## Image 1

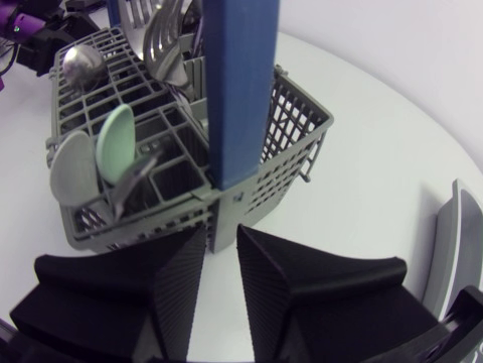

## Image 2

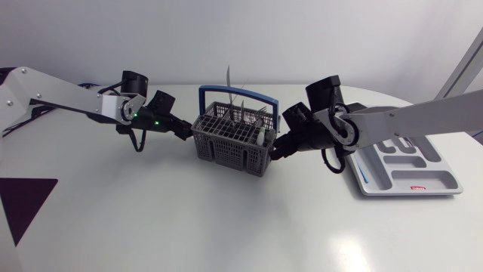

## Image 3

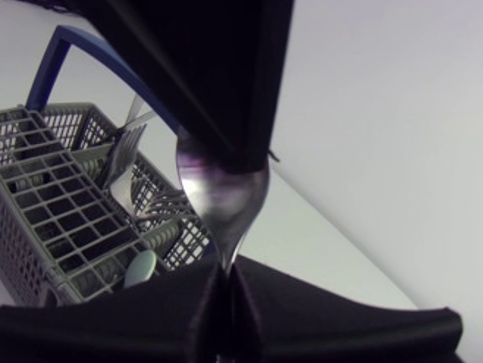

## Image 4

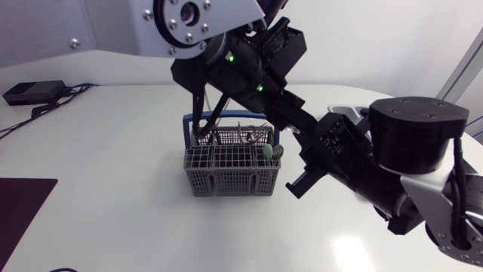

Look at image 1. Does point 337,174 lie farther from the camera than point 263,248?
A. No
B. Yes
B
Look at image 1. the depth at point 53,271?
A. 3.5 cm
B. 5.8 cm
A
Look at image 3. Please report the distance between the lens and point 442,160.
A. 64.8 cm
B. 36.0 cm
A
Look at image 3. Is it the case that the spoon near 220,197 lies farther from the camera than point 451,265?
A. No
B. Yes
A
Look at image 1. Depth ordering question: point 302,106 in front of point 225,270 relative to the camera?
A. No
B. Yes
B
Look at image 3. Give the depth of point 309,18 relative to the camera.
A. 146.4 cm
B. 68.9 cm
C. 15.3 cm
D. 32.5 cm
B
